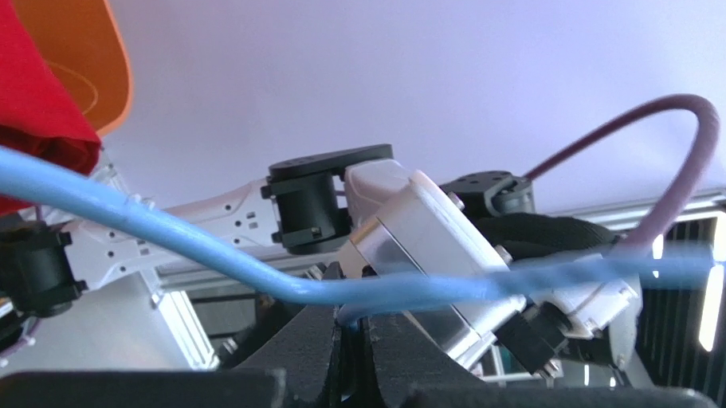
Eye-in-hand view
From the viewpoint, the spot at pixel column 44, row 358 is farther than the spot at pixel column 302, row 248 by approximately 9.4 cm.
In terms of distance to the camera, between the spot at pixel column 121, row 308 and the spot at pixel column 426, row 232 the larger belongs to the spot at pixel column 121, row 308.
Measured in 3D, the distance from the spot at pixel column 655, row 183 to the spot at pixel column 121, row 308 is 81.8 cm.
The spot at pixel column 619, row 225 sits 77.9 cm from the camera.
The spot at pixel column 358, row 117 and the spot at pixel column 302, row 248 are 27.4 cm apart.
